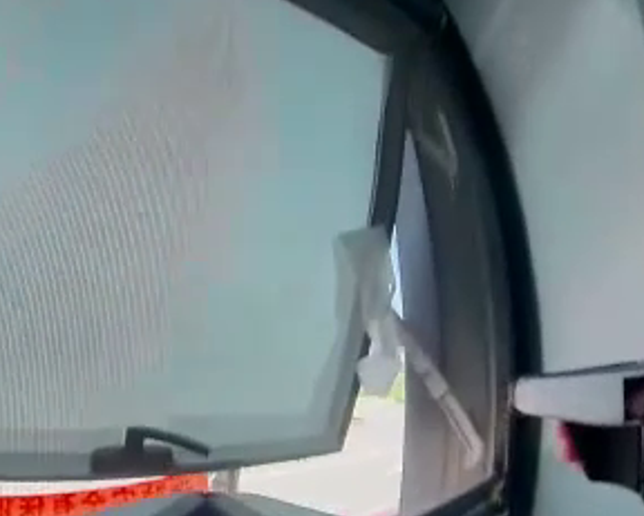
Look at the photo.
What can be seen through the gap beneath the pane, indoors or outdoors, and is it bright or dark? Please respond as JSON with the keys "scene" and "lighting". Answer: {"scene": "outdoors", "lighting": "bright"}
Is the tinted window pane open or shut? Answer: The tinted window pane is open, as there is a gap between it and its frame.
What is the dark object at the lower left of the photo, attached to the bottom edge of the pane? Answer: It is a black window handle or latch.
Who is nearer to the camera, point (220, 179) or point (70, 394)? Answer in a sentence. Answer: Pretty sure it's point (70, 394).
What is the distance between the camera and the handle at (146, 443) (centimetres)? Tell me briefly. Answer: 38.5cm.
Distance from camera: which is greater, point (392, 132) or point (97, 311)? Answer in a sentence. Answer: Point (392, 132) lies farther out.
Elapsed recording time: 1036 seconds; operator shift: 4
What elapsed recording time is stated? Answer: 1036 seconds
